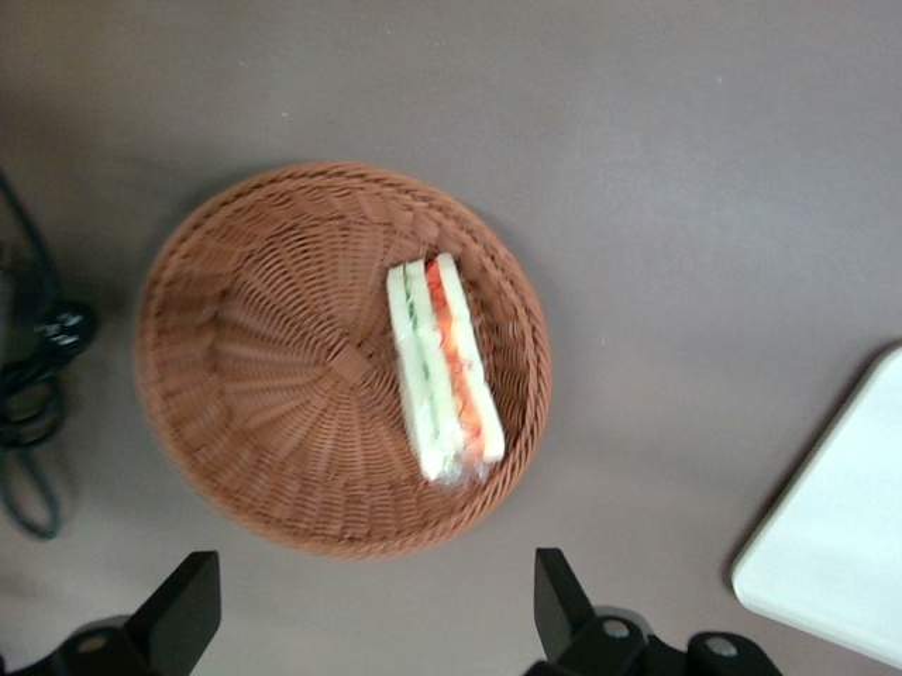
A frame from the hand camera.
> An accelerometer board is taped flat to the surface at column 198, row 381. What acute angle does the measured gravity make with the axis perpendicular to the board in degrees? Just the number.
47
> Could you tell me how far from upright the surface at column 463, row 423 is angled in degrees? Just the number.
50
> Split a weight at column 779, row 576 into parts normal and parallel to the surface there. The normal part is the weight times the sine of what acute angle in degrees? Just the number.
89
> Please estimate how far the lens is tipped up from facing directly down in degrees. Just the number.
16
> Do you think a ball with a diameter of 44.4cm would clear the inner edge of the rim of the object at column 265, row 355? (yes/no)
No
